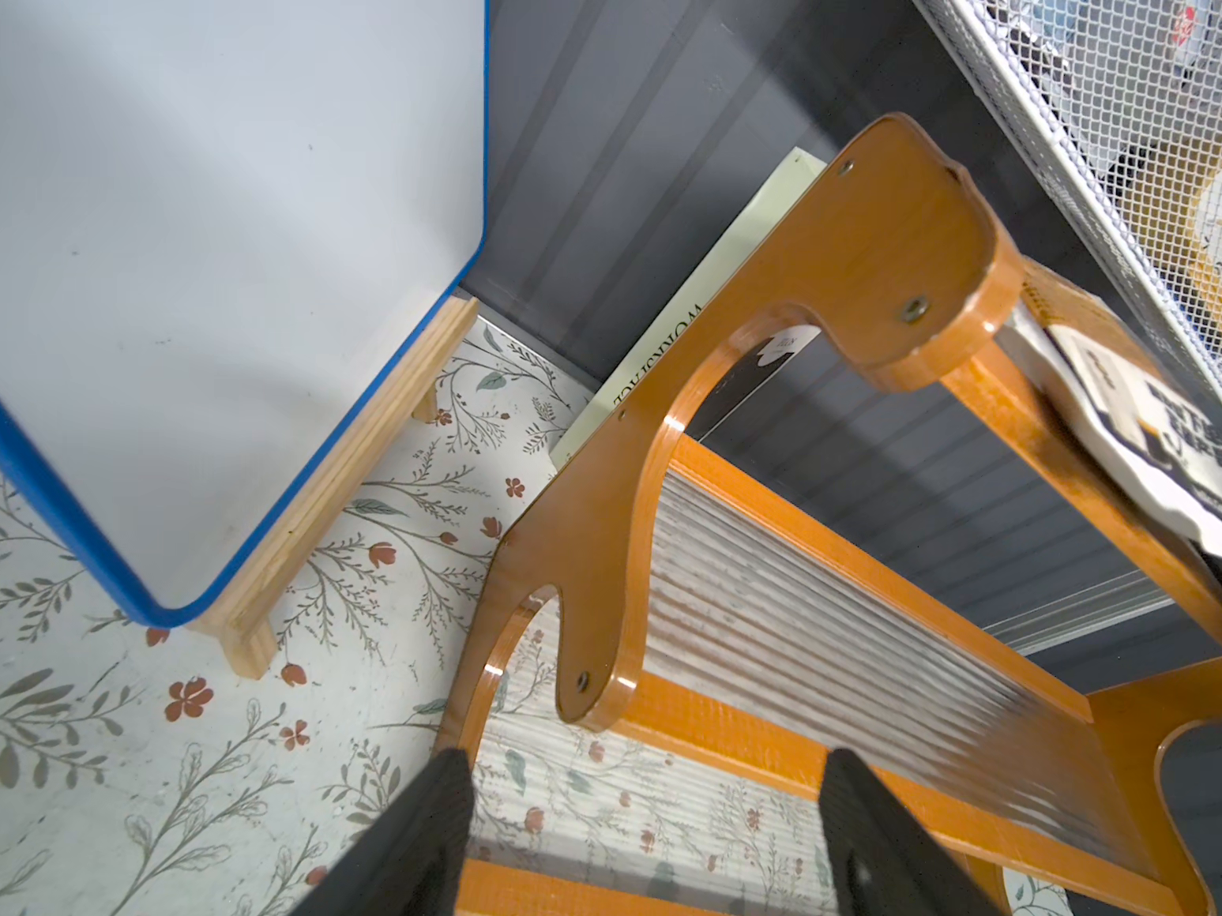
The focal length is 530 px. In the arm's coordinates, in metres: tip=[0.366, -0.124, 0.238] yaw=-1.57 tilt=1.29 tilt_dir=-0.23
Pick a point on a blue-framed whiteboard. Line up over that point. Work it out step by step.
Blue-framed whiteboard: at (188, 189)
Going straight down, the gripper lands at: (317, 902)
Error right in the picture ≈ -0.125 m
Error up in the picture ≈ 0.123 m
Picture right, in the arm's axes = (cos(yaw), sin(yaw)) = (cos(-1.57), sin(-1.57)) = (0.001, -1.000)
Picture up, in the arm's axes = (-sin(yaw), cos(yaw)) = (1.000, 0.001)
Move = error right × picture right + error up × picture up = -0.125 × (0.001, -1.000) + 0.123 × (1.000, 0.001) = (0.123, 0.125) m
Goal = tip + move = (0.366, -0.124) + (0.123, 0.125) = (0.489, 0.001) m
Length of the move = √(0.123² + 0.125²) = 0.175 m
Already lined up (within 0.02 m)? 0.175 ≥ 0.02, so no
